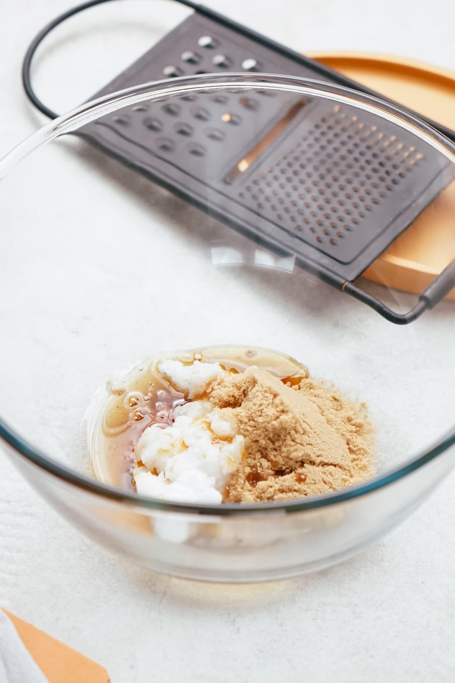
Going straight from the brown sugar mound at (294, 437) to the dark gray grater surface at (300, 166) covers 18.3 centimetres.
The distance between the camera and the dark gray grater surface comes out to 64.7 centimetres.
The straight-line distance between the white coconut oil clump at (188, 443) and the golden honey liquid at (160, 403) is 5.5 centimetres.
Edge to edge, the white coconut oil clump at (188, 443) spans 5.0 centimetres.
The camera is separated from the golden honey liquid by 59.6 centimetres.
